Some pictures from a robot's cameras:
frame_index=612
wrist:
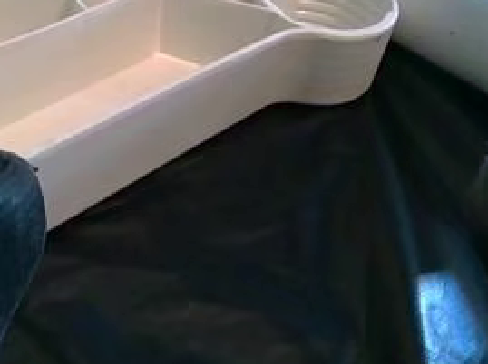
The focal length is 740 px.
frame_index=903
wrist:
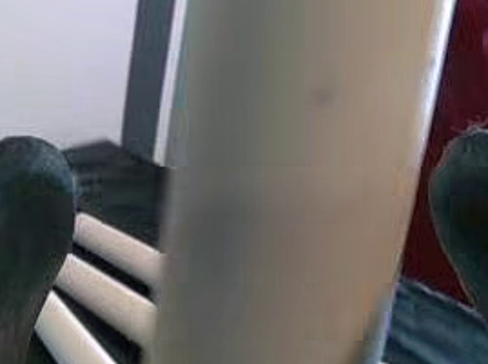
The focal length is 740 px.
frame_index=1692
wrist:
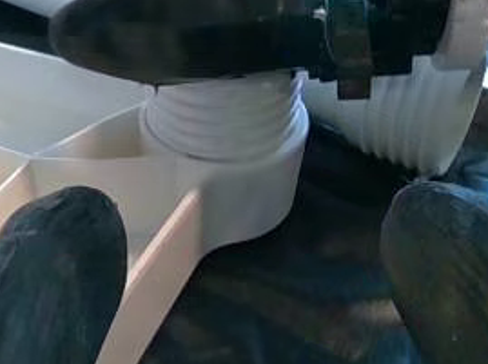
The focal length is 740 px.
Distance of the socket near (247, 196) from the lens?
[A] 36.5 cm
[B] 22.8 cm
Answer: B
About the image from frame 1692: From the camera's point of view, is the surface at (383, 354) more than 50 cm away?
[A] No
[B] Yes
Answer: A
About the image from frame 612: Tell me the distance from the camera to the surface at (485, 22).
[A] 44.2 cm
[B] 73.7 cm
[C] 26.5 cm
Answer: C
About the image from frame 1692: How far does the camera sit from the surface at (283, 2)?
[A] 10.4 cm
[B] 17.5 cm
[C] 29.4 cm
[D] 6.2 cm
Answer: B
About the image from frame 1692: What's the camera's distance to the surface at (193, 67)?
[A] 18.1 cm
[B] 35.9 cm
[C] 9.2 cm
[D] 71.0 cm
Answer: A
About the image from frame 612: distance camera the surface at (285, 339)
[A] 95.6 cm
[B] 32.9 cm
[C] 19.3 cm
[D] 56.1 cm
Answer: C
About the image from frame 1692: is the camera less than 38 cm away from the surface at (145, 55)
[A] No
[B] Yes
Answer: B
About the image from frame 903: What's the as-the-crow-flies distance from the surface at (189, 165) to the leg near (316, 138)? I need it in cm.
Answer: 1.8 cm.
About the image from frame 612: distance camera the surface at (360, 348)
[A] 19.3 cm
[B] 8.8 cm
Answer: A
